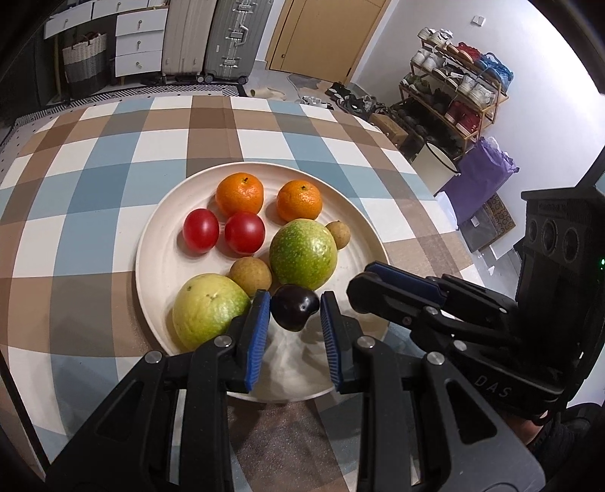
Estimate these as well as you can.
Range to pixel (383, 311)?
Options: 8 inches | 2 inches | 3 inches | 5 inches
5 inches

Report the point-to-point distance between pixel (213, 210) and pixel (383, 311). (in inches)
6 inches

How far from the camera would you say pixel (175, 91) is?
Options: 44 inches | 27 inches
44 inches

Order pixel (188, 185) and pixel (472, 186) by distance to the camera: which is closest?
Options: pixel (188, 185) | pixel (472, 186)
pixel (188, 185)

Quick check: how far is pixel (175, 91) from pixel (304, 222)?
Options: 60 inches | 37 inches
60 inches

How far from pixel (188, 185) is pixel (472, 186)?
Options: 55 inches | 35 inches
55 inches

